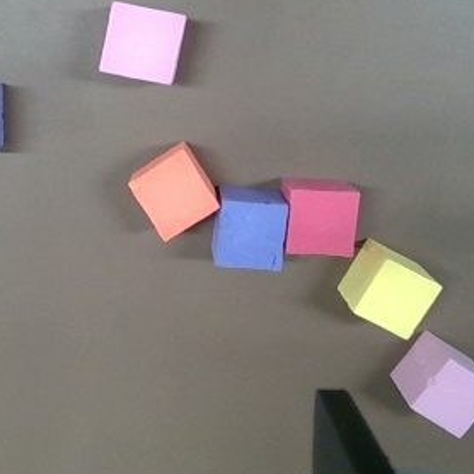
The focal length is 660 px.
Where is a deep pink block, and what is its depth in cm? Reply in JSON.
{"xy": [324, 205], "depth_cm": 57.8}
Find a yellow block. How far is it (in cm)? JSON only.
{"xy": [386, 287], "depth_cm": 58.8}
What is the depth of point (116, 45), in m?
0.559
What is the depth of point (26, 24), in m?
0.615
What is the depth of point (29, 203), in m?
0.647
